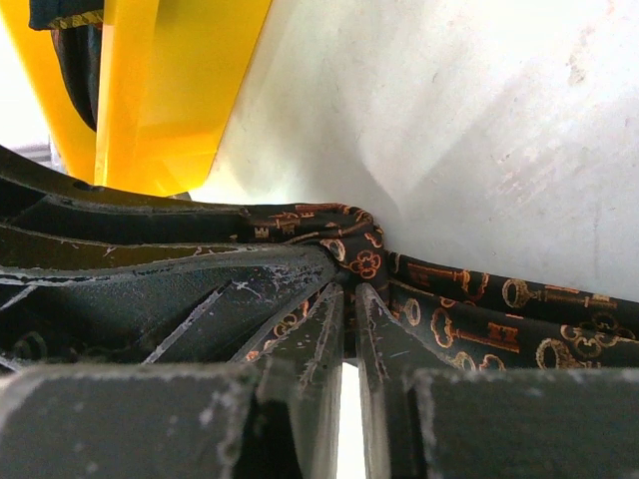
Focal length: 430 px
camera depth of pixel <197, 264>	127 mm
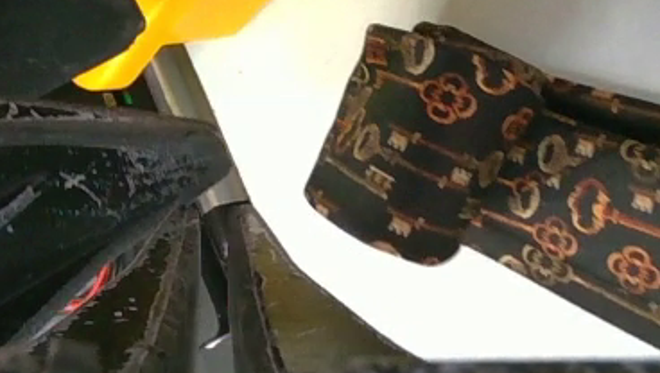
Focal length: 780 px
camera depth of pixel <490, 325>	221 mm
